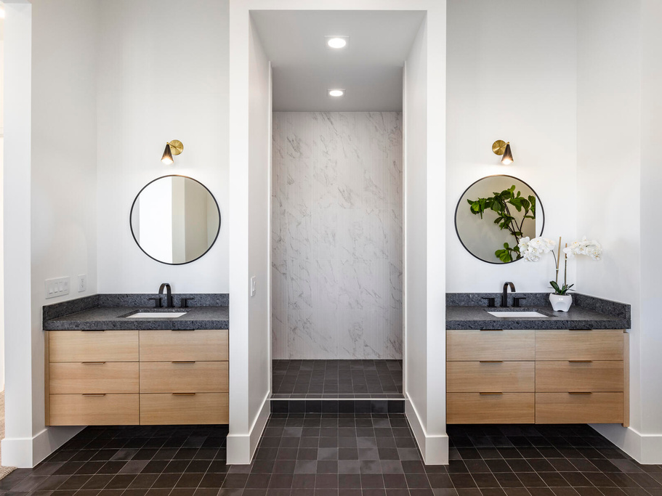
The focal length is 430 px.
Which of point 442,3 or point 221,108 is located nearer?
point 442,3

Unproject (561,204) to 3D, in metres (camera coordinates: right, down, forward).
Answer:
(1.72, -0.32, 3.17)

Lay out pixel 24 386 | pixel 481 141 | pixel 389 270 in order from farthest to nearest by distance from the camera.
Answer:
pixel 389 270 → pixel 481 141 → pixel 24 386

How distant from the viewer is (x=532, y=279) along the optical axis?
3.19 m

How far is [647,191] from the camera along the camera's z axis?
2.46 metres

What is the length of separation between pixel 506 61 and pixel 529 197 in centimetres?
103

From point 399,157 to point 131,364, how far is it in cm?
304

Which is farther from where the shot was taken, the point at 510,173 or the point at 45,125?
the point at 510,173

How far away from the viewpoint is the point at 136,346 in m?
2.61

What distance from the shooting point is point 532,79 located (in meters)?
3.17

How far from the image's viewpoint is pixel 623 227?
102 inches

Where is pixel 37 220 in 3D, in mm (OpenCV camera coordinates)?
(-1707, -161, 2552)

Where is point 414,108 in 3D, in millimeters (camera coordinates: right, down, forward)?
(575, -959, 2952)

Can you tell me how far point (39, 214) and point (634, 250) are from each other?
138 inches

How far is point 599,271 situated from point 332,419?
2.11m

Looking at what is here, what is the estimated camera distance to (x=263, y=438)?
9.32 feet

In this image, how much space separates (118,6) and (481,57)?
2.69 meters

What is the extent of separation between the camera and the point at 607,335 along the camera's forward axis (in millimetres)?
2554

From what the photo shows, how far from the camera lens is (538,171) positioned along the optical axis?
318cm

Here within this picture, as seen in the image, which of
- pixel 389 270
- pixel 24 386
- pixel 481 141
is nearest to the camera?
pixel 24 386

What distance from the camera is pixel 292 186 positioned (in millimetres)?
4366

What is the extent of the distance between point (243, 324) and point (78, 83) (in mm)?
1998

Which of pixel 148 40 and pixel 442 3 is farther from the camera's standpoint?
pixel 148 40
